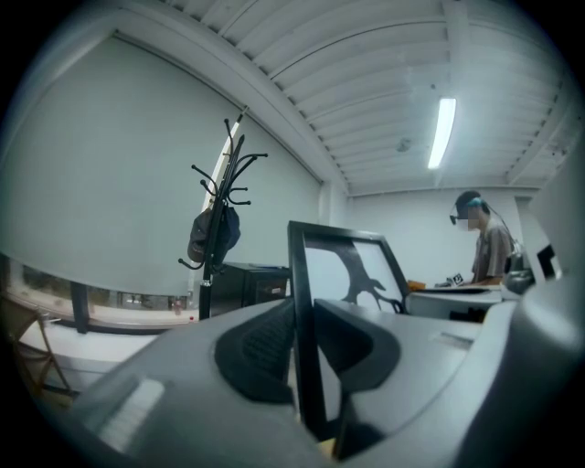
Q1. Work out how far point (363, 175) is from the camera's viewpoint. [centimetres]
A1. About 249.1 cm.

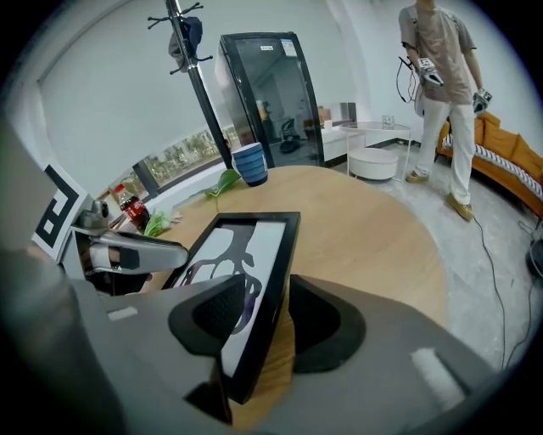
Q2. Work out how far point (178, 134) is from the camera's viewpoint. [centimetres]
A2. About 79.4 cm.

